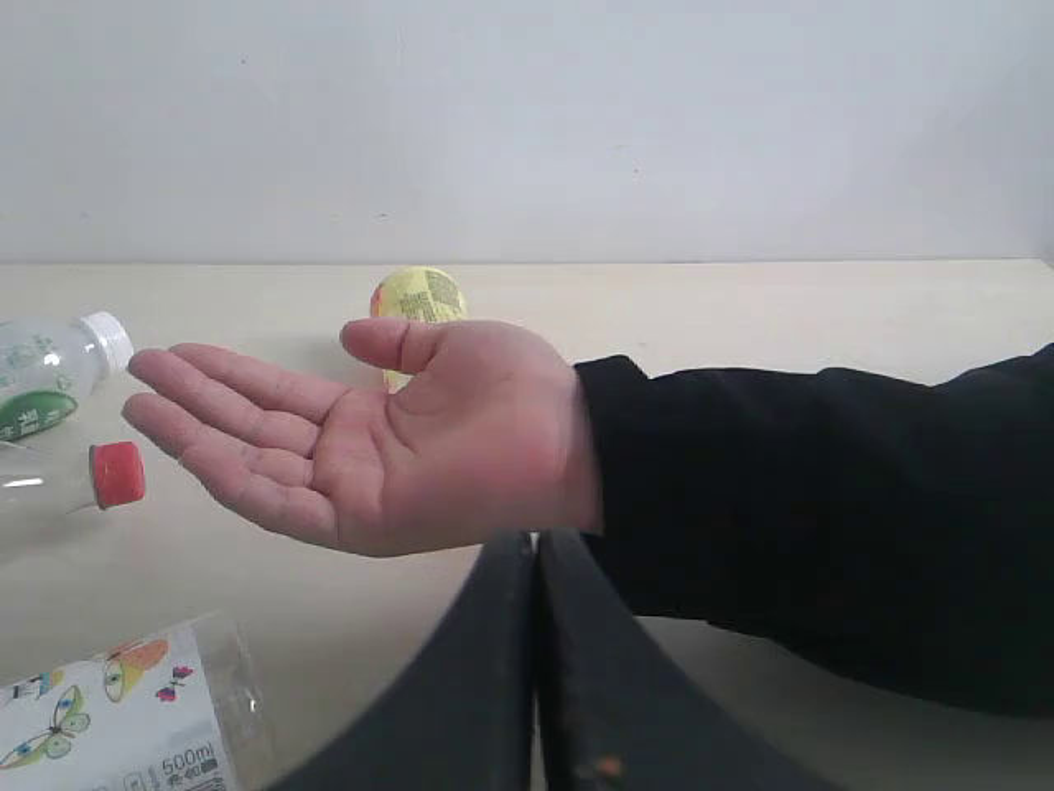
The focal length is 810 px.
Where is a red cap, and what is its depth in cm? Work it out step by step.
Position in the image: (119, 477)
Edge pixels: (113, 444), (123, 503)
Size in pixels = sqrt((123 - 113)^2 + (503 - 444)^2) = 60 px
Physical size: about 2.8 cm
Distance from the camera = focal length * physical size / size in pixels = 810 * 2.8 / 60 = 37.8 cm
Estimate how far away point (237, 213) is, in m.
0.656
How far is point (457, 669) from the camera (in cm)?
8.0
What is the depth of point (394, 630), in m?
0.355
